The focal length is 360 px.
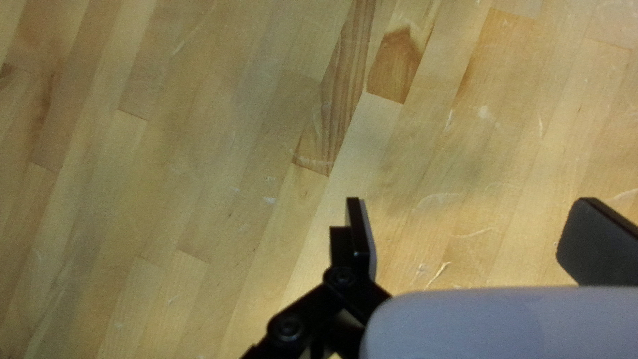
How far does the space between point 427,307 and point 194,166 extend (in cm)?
21.1

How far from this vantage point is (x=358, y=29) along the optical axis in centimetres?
23.9

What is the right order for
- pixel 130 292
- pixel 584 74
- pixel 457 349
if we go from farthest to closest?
pixel 130 292 → pixel 584 74 → pixel 457 349

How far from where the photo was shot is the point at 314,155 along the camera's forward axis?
23.8cm

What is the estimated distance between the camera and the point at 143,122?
26.1 centimetres

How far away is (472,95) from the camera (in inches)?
8.83

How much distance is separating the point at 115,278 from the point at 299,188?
15.1cm

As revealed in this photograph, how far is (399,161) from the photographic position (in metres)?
0.229

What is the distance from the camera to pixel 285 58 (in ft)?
0.808

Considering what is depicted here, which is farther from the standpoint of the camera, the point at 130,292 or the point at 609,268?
the point at 130,292

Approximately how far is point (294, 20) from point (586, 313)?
231mm

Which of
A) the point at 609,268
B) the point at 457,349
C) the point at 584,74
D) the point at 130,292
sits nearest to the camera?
the point at 457,349

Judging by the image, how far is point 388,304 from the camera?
0.080 meters

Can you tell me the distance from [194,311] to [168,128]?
13.1 cm

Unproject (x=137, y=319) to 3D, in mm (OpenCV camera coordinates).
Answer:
(-129, 100, 251)

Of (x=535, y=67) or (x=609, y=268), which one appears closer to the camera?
(x=609, y=268)

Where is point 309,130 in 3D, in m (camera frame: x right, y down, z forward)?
(-0.006, -0.033, 0.240)

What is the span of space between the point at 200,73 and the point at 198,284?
14.9 centimetres

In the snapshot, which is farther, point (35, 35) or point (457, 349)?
point (35, 35)

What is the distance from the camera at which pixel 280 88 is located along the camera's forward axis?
24.6 centimetres

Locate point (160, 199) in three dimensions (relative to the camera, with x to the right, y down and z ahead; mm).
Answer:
(-113, 15, 255)

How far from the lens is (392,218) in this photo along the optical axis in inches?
8.95

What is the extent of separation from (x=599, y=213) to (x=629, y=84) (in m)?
0.130
